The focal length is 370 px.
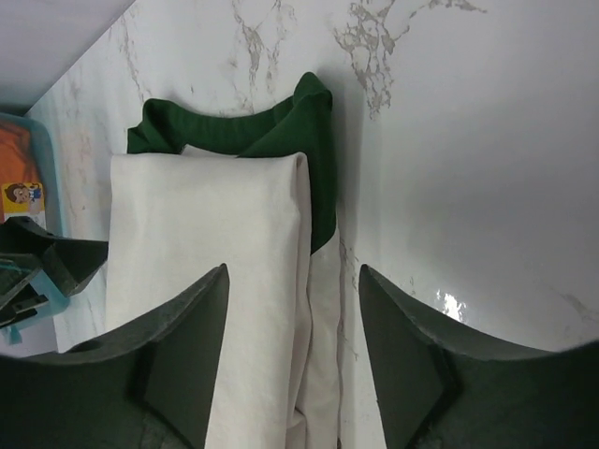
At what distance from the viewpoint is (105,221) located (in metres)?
0.425

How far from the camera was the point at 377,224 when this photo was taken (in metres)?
0.171

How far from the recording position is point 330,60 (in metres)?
0.177

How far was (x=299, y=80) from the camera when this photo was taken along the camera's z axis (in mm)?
183

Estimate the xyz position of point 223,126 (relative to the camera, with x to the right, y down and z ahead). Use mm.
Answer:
(-48, -64, 235)

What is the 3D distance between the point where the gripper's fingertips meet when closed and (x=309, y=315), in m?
0.055

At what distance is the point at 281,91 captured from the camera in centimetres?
20.3

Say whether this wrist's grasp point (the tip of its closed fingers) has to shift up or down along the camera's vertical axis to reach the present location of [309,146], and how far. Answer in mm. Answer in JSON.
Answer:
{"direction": "up", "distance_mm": 58}

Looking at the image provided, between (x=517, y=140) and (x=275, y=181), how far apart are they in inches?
3.90

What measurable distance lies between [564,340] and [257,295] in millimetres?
128

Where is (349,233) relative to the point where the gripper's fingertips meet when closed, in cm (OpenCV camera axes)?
(2.8, -1.7, 3.4)

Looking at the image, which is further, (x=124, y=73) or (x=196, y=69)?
(x=124, y=73)

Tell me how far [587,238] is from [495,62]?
0.067 m

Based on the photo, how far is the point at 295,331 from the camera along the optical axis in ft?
0.620

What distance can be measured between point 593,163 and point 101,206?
1.473 feet

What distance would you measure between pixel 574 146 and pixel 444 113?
4.5cm

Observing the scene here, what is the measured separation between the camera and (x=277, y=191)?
17.2 cm

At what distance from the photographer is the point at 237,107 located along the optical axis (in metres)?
0.231

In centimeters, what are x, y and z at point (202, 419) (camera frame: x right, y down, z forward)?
(-2.8, 5.7, 10.7)

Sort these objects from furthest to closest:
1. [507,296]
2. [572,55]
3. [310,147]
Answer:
[310,147], [507,296], [572,55]

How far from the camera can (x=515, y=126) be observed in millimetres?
127

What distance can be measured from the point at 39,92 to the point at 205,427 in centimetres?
60.2

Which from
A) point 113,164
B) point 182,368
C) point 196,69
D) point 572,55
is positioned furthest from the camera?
point 113,164

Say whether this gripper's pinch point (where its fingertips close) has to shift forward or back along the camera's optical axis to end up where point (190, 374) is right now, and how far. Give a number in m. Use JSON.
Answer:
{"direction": "back", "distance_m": 0.054}

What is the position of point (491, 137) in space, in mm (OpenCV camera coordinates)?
(71, -32, 133)

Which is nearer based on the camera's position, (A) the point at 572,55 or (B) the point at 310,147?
(A) the point at 572,55

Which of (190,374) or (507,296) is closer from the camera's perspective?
(190,374)
